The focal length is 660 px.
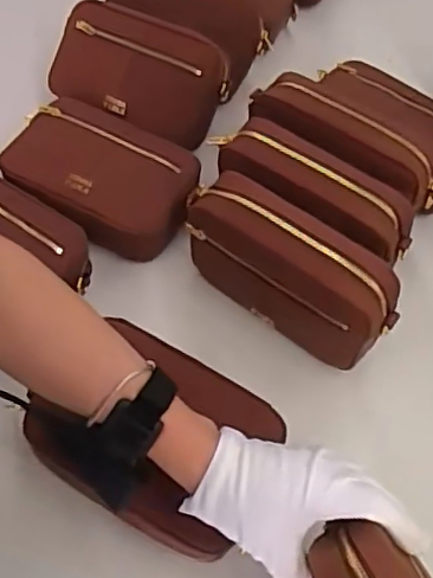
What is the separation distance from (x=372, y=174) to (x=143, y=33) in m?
0.294

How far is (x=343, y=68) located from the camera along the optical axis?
757 mm

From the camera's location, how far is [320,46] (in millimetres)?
878

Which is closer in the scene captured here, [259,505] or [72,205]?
[259,505]

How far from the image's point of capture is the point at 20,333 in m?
0.433

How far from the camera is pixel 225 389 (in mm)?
558

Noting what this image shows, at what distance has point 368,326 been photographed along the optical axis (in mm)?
540

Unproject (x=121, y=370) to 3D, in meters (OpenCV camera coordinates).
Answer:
(-0.065, 0.054, 0.461)

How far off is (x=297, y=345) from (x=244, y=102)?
1.053 ft

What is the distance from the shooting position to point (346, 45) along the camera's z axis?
882mm

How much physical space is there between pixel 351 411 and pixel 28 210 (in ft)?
1.151

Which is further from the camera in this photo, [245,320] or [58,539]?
[245,320]

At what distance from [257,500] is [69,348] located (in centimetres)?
16.0

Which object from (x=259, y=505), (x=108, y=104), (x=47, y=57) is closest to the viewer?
(x=259, y=505)

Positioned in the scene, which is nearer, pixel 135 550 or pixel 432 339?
pixel 135 550

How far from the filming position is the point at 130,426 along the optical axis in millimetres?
456

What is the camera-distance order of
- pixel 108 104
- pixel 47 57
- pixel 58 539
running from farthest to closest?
pixel 47 57 → pixel 108 104 → pixel 58 539

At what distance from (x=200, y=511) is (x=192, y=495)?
11mm

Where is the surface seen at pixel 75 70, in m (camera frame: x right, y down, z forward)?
(-0.159, -0.245, 0.723)

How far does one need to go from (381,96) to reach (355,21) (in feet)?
0.779

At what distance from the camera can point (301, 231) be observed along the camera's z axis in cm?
55.7

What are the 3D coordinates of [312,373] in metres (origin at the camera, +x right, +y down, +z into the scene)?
(0.090, 0.077, 0.633)

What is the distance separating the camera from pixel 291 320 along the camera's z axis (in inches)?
23.92
